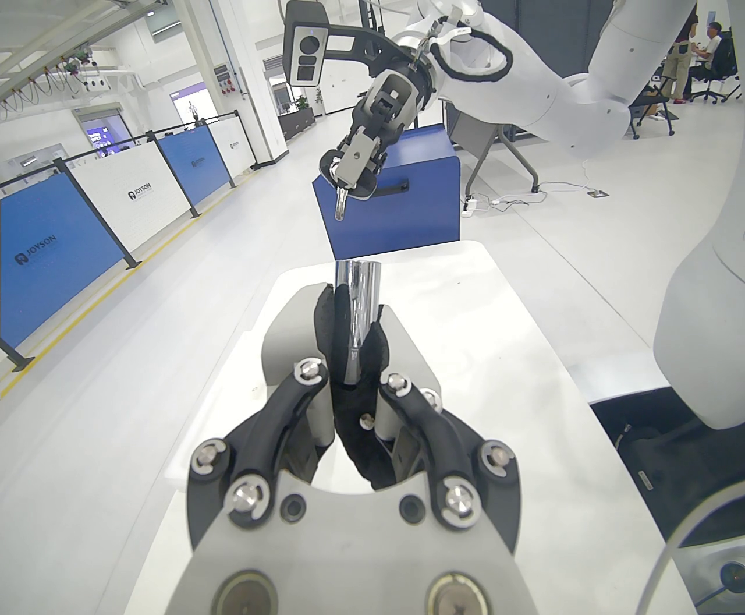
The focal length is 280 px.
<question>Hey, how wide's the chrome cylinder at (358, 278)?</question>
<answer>Approximately 0.6 inches</answer>
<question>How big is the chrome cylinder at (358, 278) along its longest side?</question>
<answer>Approximately 2.0 inches</answer>
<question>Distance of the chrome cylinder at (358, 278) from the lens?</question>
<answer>Approximately 4.6 inches</answer>
